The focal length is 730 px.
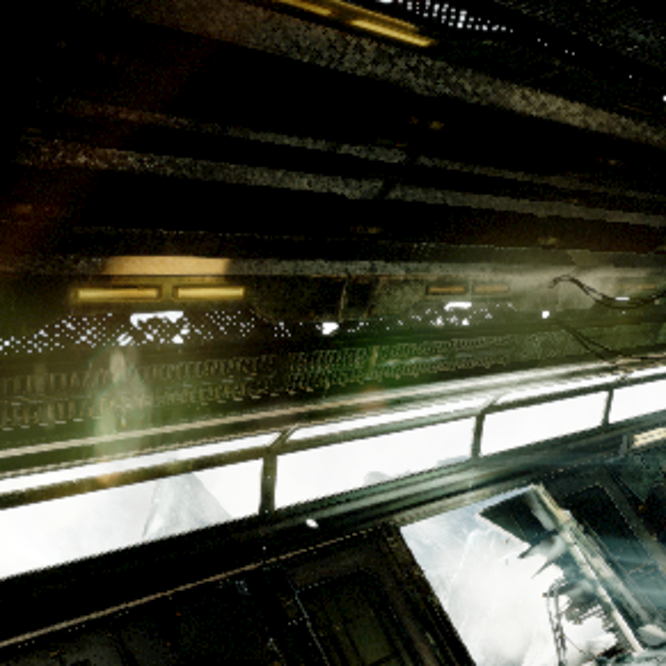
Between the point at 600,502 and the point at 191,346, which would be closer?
the point at 191,346

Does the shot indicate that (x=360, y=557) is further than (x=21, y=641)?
Yes

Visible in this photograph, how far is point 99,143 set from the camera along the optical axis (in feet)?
12.5

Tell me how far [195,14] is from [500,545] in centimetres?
2647

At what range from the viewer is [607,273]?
31.5 ft

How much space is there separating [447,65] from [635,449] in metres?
10.2

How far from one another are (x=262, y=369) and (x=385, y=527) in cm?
349

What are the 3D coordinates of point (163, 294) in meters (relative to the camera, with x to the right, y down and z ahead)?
(-1.18, -0.25, 5.01)

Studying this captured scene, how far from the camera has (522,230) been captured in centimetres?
702

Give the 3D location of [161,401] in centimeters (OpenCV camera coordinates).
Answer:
(-128, 51, 527)

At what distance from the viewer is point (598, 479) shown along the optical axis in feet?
39.4

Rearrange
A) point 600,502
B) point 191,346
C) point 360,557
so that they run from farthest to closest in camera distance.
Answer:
point 600,502 > point 360,557 > point 191,346

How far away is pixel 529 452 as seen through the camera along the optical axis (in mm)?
10795

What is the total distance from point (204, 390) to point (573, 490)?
776cm

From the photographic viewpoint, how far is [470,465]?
9721 millimetres

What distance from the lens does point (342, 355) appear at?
6.59 m

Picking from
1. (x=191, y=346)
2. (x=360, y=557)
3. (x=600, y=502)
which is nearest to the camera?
(x=191, y=346)

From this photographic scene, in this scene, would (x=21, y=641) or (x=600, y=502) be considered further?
(x=600, y=502)

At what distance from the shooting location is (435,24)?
13.8ft

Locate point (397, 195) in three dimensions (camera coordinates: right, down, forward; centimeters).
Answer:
(46, -105, 619)

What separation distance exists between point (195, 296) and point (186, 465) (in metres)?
1.84

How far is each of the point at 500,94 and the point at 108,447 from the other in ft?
11.8

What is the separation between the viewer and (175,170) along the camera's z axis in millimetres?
4611
